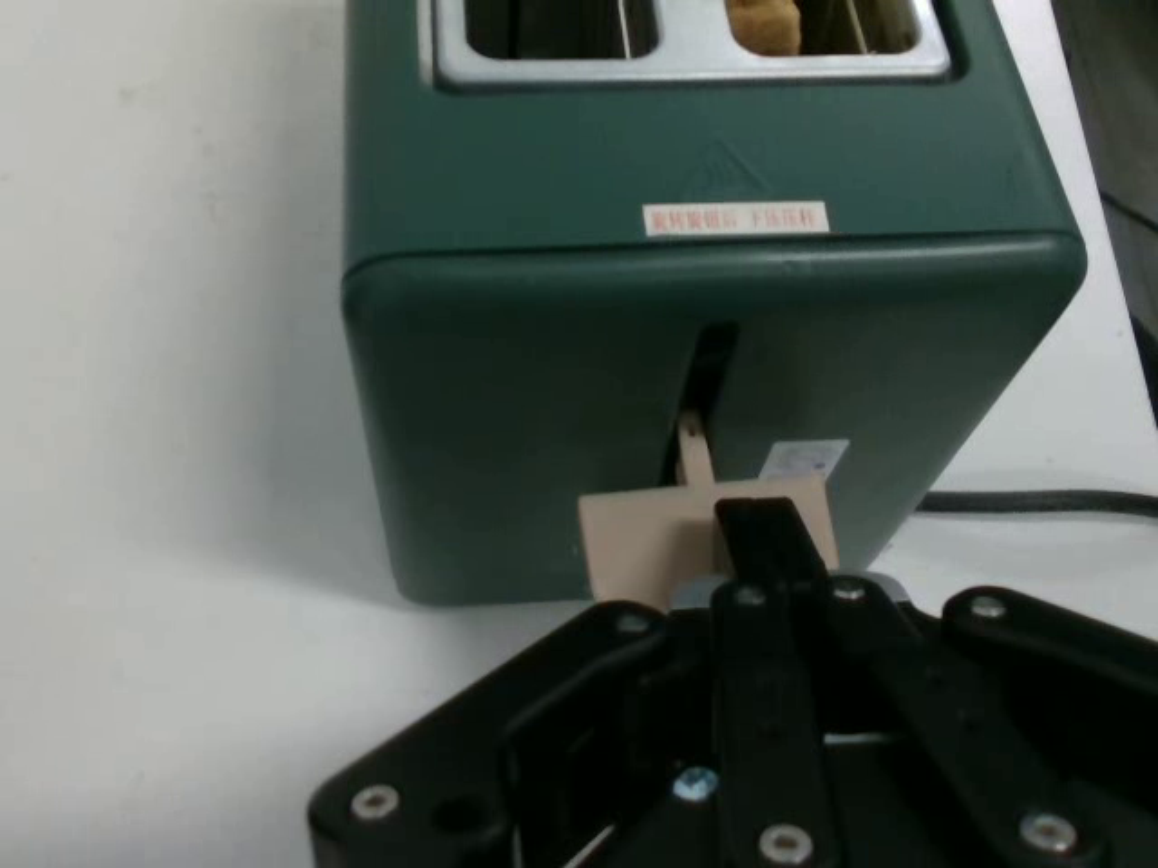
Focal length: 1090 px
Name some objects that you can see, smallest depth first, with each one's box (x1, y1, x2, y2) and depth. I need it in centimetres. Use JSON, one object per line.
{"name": "green toaster", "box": [342, 0, 1086, 604], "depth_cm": 17.5}
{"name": "black power cord", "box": [919, 490, 1158, 519], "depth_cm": 33.2}

